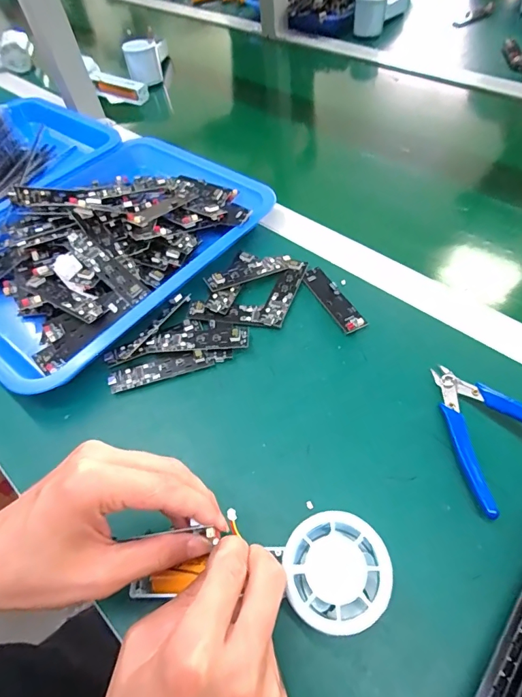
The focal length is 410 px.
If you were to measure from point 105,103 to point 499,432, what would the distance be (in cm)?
79.5

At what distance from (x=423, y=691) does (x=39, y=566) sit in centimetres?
22.0

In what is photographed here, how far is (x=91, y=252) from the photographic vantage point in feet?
1.29

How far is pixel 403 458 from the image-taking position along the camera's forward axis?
0.31 meters

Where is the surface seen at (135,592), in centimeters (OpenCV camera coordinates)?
(-7.5, 14.6, 24.9)

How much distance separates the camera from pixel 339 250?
457 millimetres

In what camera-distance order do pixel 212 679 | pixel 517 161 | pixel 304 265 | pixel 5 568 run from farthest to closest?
1. pixel 517 161
2. pixel 304 265
3. pixel 5 568
4. pixel 212 679

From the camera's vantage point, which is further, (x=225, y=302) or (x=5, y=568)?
(x=225, y=302)

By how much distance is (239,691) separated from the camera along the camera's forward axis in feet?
0.57

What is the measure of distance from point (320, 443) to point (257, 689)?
169mm

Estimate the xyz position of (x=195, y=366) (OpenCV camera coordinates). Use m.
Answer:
(-0.058, 0.016, 0.370)

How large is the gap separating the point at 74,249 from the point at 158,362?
0.14 metres

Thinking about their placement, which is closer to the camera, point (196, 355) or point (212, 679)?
point (212, 679)

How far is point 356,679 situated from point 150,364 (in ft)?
0.88

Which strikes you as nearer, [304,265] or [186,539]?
[186,539]

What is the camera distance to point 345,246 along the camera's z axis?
45.7 cm

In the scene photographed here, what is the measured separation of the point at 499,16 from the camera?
2.779ft

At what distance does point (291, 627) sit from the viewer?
25.1 centimetres

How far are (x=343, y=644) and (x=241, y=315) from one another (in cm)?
26.6

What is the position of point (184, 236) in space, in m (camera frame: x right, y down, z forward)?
(-0.080, -0.117, 0.431)

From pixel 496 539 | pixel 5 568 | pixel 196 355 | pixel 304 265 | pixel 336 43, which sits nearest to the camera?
pixel 5 568

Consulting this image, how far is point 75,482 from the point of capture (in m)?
0.20

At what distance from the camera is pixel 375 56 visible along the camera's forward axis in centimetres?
74.7
